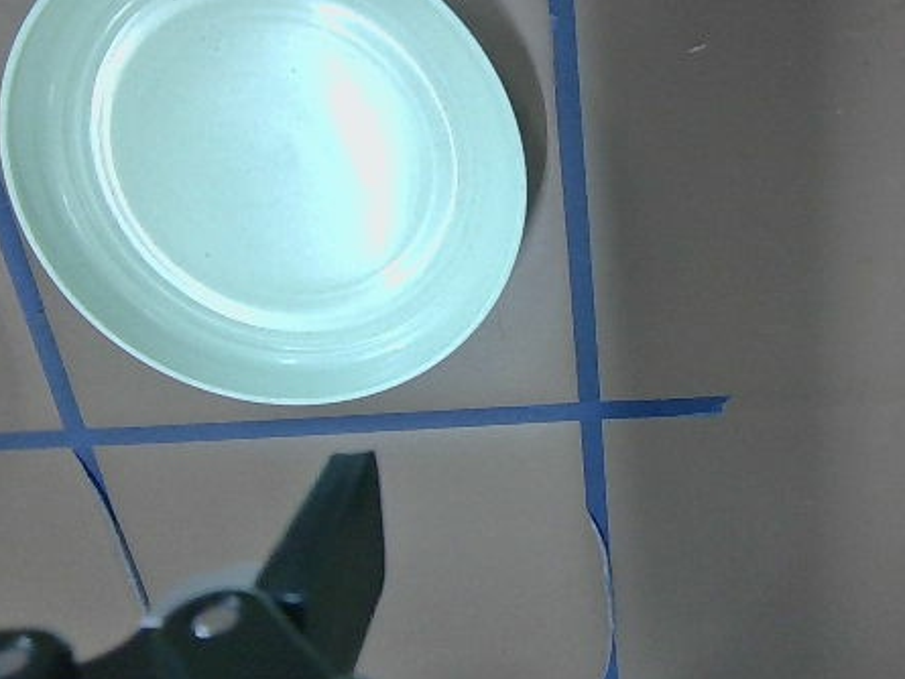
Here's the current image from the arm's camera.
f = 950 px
The gripper's vertical error to the plate at (x=265, y=163), expressed in its own frame, is 2.3 cm up.
The left/right gap between the gripper fingers and the plate at (x=265, y=163) measures 14.7 cm left.
Projected onto the approach axis, the distance from the fingertips to the plate at (x=265, y=163) comes to 22.4 cm.
